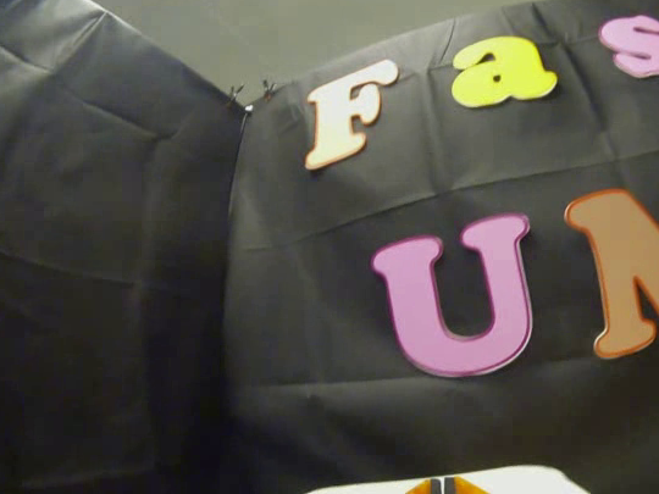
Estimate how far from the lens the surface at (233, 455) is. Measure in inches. 31.3 in from the camera.
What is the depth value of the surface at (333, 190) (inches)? It's roughly 34.8 in from the lens.
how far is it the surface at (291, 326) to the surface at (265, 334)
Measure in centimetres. approx 7.3 cm
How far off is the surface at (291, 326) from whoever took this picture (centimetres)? It's roughly 85.1 cm from the lens.
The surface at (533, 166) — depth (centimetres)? Around 61.3 cm.
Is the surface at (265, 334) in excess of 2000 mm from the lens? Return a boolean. False
